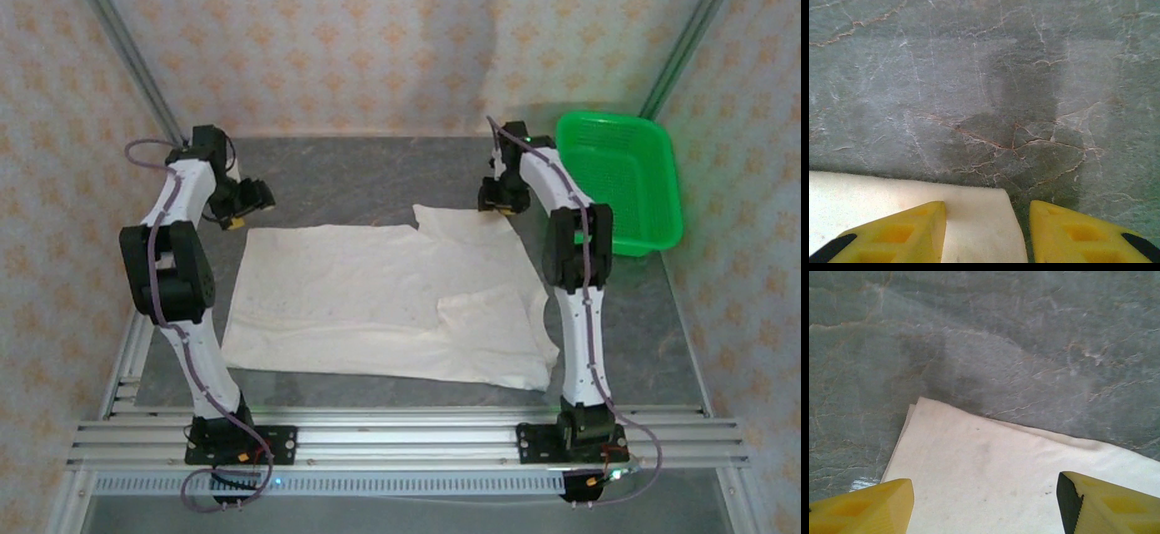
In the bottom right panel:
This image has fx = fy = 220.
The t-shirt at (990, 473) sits 3.6 inches from the gripper's fingertips.
